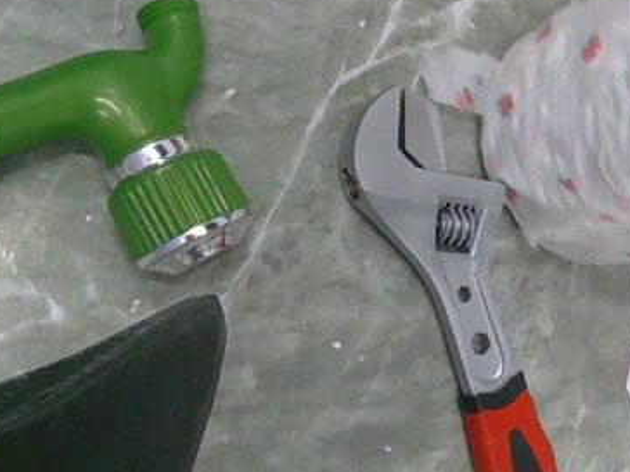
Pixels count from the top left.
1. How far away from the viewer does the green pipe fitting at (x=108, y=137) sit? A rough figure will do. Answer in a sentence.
It's about 0.24 metres away.
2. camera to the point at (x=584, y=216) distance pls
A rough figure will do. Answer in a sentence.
It's roughly 0.26 metres from the lens.
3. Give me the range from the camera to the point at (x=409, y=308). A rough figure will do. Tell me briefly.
0.29 metres or so.
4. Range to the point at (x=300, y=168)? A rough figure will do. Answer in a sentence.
It's about 0.28 metres away.
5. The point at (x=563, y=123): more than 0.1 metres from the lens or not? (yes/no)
yes
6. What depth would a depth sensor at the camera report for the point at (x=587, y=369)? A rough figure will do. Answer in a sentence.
The camera is 0.32 metres from the point at (x=587, y=369).
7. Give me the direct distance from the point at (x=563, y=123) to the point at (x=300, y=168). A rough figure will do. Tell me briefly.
Estimated: 0.10 metres.
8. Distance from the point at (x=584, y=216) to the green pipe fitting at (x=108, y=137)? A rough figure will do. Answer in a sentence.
It's about 0.16 metres.
